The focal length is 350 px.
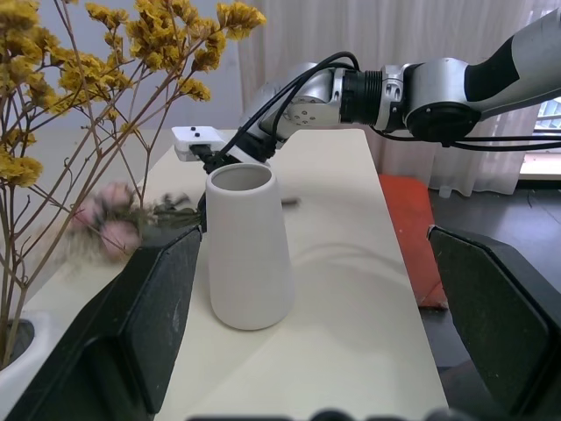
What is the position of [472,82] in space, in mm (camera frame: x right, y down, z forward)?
(184, -124, 325)

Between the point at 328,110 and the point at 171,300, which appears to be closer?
the point at 171,300

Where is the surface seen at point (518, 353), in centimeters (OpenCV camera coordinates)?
(4.6, 2.7, 6.6)

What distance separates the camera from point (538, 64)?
28.6 cm

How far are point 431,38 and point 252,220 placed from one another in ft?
4.194

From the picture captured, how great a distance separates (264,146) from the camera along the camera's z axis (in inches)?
16.86

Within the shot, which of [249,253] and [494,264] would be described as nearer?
[494,264]

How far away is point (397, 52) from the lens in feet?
4.084

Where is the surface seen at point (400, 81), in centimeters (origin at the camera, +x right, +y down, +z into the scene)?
(12.5, -13.6, 35.7)

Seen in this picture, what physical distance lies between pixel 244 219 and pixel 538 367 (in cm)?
22.1

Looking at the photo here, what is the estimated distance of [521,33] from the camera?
0.298 meters

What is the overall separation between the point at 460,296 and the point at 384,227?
1.222 feet

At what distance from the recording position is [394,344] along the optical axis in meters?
0.303

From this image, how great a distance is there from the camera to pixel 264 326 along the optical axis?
1.043ft

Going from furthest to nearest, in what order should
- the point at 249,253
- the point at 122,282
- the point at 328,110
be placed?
the point at 328,110 → the point at 249,253 → the point at 122,282

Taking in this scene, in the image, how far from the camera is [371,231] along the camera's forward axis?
44.1 centimetres

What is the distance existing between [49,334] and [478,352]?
20.1 cm

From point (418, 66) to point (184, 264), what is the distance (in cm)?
36.2

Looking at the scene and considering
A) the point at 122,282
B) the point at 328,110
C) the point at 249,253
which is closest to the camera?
the point at 122,282

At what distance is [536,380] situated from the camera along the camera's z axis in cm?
6.2

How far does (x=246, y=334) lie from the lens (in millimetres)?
318

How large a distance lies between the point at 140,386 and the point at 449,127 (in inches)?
14.26
